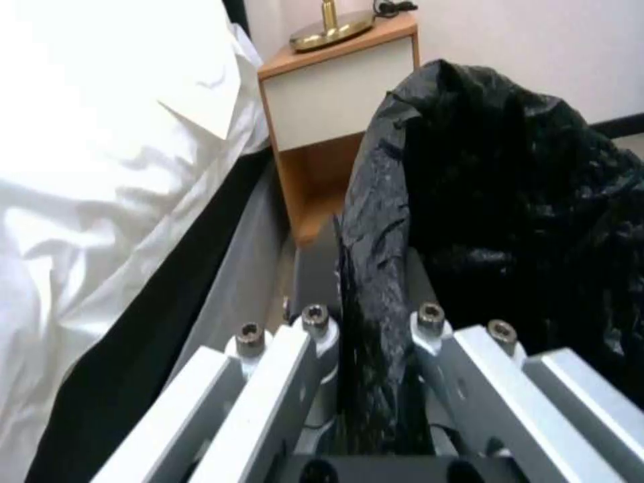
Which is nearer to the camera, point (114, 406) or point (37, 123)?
point (37, 123)

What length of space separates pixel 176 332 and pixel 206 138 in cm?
26.4

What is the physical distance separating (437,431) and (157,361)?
0.529 metres

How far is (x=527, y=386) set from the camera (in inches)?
2.67

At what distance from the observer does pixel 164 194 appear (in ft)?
1.573

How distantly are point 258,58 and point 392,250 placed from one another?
1064 millimetres

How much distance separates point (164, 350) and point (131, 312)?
0.279ft

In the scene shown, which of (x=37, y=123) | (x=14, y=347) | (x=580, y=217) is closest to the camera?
(x=580, y=217)

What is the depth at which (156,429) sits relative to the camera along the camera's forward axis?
6.6 cm

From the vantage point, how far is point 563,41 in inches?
38.51

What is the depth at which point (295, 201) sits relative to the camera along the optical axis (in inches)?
39.72

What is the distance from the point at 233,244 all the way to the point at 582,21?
1.109 m

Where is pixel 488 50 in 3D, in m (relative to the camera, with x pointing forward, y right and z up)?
(1.018, 0.522, 0.448)

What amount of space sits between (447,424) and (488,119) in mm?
130

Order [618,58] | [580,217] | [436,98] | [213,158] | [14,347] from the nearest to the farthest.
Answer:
[436,98] → [580,217] → [14,347] → [213,158] → [618,58]

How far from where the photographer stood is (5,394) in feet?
0.888

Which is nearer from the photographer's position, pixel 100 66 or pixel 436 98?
pixel 436 98

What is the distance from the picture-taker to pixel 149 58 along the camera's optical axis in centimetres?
47.7

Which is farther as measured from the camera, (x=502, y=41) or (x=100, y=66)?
(x=502, y=41)

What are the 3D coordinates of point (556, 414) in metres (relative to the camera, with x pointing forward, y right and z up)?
(0.062, 0.045, -0.025)

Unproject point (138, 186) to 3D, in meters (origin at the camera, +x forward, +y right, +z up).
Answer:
(0.427, -0.241, 0.054)

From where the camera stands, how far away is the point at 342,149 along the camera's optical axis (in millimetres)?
1200

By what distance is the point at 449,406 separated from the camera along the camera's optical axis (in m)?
0.083
